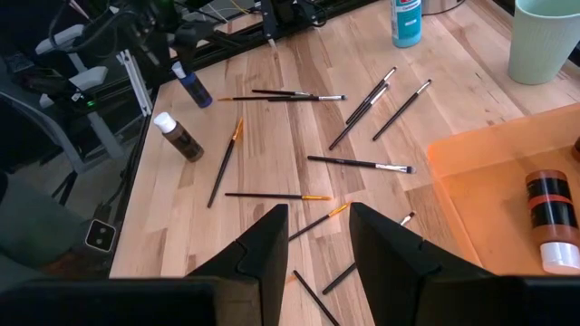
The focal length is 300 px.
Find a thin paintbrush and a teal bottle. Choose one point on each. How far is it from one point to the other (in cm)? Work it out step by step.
Thin paintbrush: pixel (238, 127), depth ≈ 53.5 cm
Teal bottle: pixel (411, 17), depth ≈ 48.5 cm
Offset across the image ≈ 34.5 cm
Depth offset = 53.5 - 48.5 = 5.0 cm
Distance = sqrt(offset across the image^2 + depth offset^2) = sqrt(34.5^2 + 5.0^2) = 34.9 cm
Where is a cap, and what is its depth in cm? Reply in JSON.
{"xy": [560, 253], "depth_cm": 25.6}
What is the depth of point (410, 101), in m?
0.45
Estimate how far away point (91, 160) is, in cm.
127.1
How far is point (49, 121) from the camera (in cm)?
116.5
